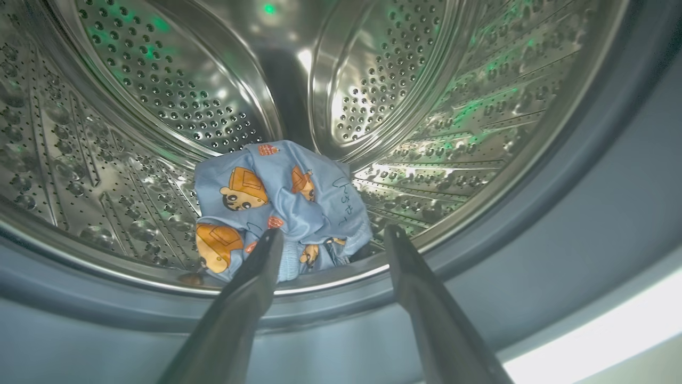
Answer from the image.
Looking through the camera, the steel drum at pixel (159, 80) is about thirteen inches away.
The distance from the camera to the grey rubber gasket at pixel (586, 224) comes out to five inches.
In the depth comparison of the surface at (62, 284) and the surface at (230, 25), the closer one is the surface at (62, 284).
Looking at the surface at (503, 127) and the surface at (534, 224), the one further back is the surface at (503, 127).
